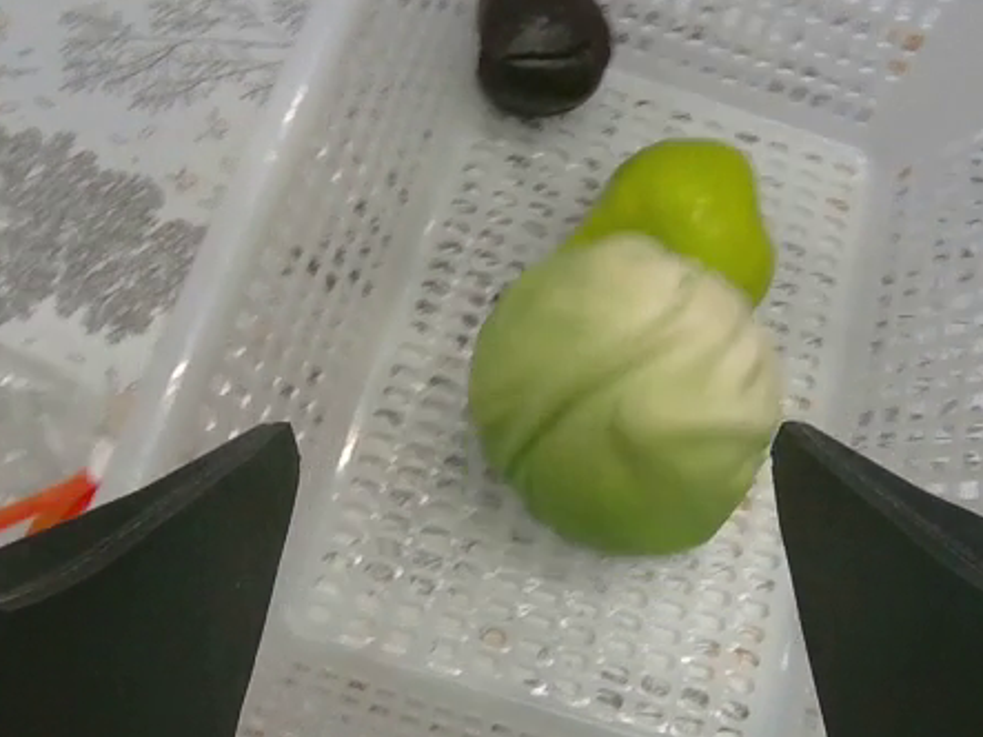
**Are my fingertips within 20 cm of the light green fruit at (624, 374)? Write 1 for yes and 0 for no.**
1

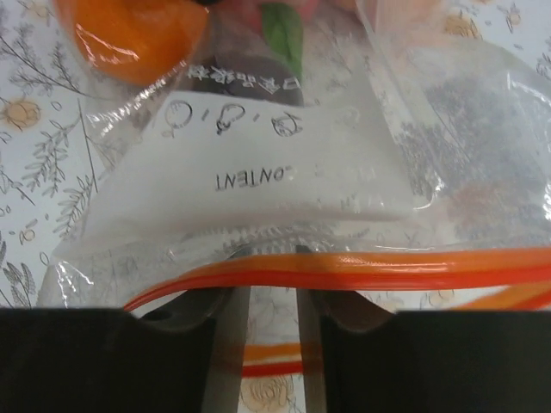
**Are my fingertips within 11 cm of the orange? Write 1 for yes and 0 for no.**
0

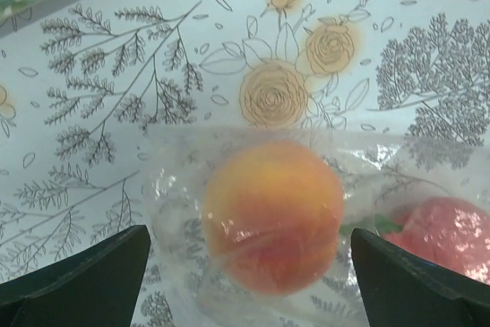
**Are my fingertips within 4 cm of the peach at (273, 203)? Write 1 for yes and 0 for no.**
1

